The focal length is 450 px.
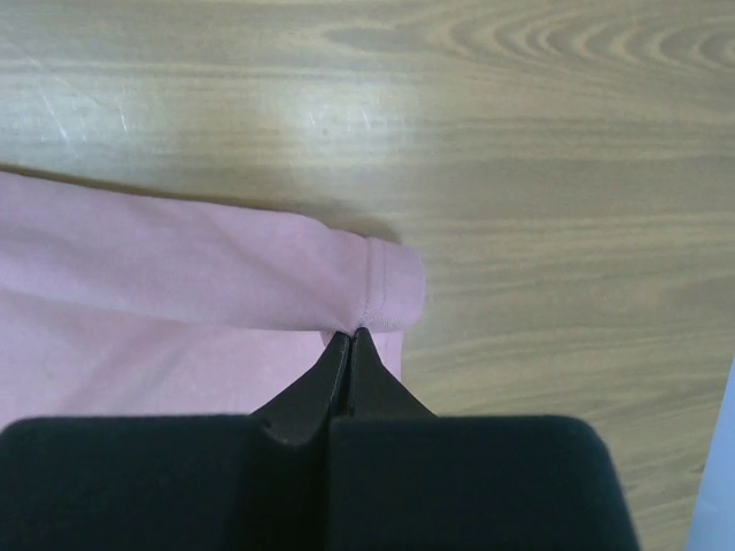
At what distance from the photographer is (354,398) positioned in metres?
0.087

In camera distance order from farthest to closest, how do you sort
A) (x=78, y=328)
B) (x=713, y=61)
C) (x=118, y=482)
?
(x=713, y=61)
(x=78, y=328)
(x=118, y=482)

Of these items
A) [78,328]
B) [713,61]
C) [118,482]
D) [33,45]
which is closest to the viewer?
[118,482]

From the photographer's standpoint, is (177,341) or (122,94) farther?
(177,341)

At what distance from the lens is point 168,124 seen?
0.617 feet

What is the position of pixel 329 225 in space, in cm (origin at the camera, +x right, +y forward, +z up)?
(-2.0, 21.6, 2.5)

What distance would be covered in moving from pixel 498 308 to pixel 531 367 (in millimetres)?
48

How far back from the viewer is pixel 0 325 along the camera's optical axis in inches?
7.64

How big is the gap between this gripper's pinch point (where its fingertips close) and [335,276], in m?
0.069

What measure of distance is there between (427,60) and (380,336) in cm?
13.5

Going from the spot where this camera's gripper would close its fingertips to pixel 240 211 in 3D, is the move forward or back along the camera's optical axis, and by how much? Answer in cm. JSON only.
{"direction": "forward", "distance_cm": 5.3}

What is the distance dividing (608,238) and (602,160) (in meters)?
0.045

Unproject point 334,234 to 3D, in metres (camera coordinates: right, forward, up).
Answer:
(-0.017, 0.215, 0.021)

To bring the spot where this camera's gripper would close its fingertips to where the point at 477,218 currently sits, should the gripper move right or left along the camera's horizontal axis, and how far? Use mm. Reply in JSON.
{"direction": "right", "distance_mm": 61}

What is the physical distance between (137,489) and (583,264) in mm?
267

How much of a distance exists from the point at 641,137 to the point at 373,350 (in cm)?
21.5

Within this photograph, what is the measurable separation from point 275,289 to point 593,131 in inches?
7.24

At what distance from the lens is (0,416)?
0.205 meters

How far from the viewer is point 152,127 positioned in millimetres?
187

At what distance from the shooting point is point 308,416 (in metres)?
0.078

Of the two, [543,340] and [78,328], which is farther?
[543,340]

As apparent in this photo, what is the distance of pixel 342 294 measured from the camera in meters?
0.214

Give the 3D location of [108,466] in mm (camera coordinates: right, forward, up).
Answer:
(-19, 32, -13)

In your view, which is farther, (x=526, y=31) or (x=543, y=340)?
(x=543, y=340)

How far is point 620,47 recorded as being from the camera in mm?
227

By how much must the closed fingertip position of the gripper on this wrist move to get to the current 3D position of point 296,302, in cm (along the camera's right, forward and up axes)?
(-2.9, 6.6, 0.8)

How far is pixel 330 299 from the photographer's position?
0.705 ft
